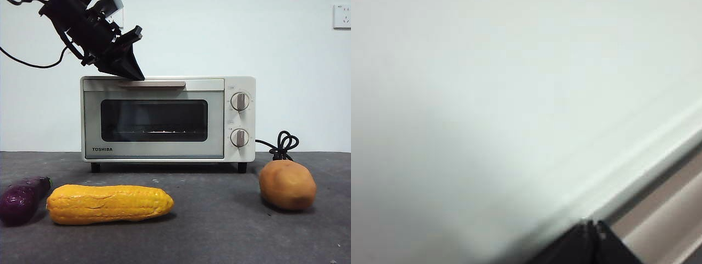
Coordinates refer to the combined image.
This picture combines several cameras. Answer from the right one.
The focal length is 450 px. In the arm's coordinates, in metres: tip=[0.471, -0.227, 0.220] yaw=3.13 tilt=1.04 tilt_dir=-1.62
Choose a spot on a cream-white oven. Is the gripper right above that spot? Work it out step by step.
Cream-white oven: at (516, 57)
Going straight down, the gripper lands at: (596, 259)
Gap right in the picture ≈ -0.030 m
Gap up in the picture ≈ 0.078 m
Picture right, in the arm's axes = (cos(yaw), sin(yaw)) = (cos(3.13), sin(3.13)) = (-1.000, 0.012)
Picture up, in the arm's axes = (-sin(yaw), cos(yaw)) = (-0.012, -1.000)
Move = gap right · picture right + gap up · picture up = -0.030 · (-1.000, 0.012) + 0.078 · (-0.012, -1.000) = (0.029, -0.078) m
Goal = tip + move = (0.471, -0.227) + (0.029, -0.078) = (0.500, -0.305) m
Length of the move = √(0.029² + (-0.078)²) = 0.083 m
Lined up (within 0.02 m)? 0.083 ≥ 0.02, so no
